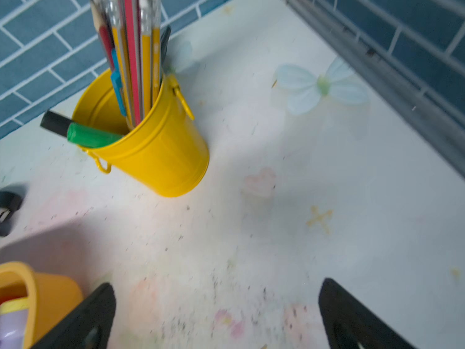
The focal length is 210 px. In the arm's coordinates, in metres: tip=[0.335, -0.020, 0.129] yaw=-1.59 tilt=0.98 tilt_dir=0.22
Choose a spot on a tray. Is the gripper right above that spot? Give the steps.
Tray: at (53, 295)
Spot straight below the gripper: (255, 287)
Gap right in the image ≈ -0.191 m
Gap up in the image ≈ -0.009 m
Image right, in the arm's axes = (cos(yaw), sin(yaw)) = (cos(-1.59), sin(-1.59)) = (-0.019, -1.000)
Image up, in the arm's axes = (-sin(yaw), cos(yaw)) = (1.000, -0.019)
Move = gap right × image right + gap up × image up = -0.191 × (-0.019, -1.000) + (-0.009) × (1.000, -0.019) = (-0.005, 0.191) m
Goal = tip + move = (0.335, -0.020) + (-0.005, 0.191) = (0.330, 0.171) m
Length of the move = √((-0.005)² + 0.191²) = 0.191 m
Lined up (within 0.02 m)? 0.191 ≥ 0.02, so no
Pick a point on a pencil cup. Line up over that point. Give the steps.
Pencil cup: at (159, 158)
Spot straight below the gripper: (255, 287)
Gap right in the image ≈ -0.069 m
Gap up in the image ≈ 0.101 m
Image right, in the arm's axes = (cos(yaw), sin(yaw)) = (cos(-1.59), sin(-1.59)) = (-0.019, -1.000)
Image up, in the arm's axes = (-sin(yaw), cos(yaw)) = (1.000, -0.019)
Move = gap right × image right + gap up × image up = -0.069 × (-0.019, -1.000) + 0.101 × (1.000, -0.019) = (0.102, 0.067) m
Goal = tip + move = (0.335, -0.020) + (0.102, 0.067) = (0.437, 0.047) m
Length of the move = √(0.102² + 0.067²) = 0.122 m
Lined up before moving (within 0.02 m)? 0.122 ≥ 0.02, so no
